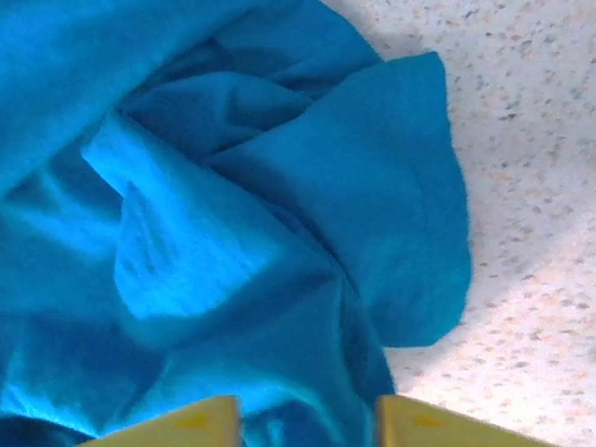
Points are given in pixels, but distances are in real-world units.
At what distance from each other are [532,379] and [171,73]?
0.194 meters

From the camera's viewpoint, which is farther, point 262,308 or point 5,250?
point 5,250

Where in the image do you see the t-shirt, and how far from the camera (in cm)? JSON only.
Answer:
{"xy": [224, 220], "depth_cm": 15.4}

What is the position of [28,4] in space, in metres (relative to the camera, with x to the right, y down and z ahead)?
(-0.111, -0.090, 0.205)

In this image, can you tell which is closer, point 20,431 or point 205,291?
point 205,291

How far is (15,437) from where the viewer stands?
0.647 feet

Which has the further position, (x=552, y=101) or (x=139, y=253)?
(x=552, y=101)

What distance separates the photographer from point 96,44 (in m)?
0.202

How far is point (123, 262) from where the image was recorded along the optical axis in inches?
7.06

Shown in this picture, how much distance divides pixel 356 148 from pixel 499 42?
0.274 ft

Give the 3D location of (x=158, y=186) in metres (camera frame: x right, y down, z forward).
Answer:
(-0.046, -0.012, 0.162)

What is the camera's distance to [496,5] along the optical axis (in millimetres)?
204

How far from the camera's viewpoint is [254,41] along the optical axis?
0.207m

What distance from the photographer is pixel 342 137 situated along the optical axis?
0.174m

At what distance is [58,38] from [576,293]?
23.6 cm

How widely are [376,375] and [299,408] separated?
3.6 cm

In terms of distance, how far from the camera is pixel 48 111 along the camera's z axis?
20.0 centimetres

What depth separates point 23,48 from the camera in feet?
0.672
